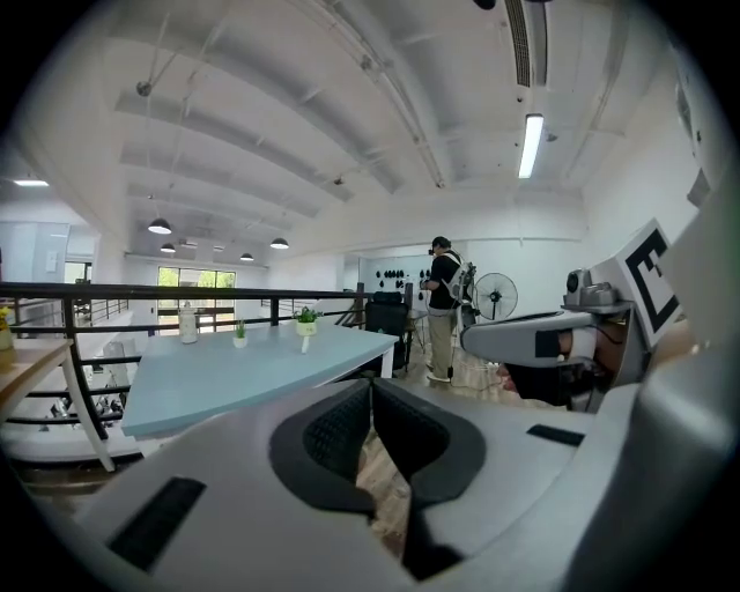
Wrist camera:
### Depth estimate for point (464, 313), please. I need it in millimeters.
The camera is 1704 millimeters from point (464, 313).

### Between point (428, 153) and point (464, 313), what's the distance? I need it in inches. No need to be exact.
That's roughly 103 inches.

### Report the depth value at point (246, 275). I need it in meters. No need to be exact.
It's 5.40 meters away.

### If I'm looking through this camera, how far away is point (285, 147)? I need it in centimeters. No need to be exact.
That's 251 centimeters.

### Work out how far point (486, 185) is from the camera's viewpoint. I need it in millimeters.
I'd say 2782 millimeters.

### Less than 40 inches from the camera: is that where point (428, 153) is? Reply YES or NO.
NO

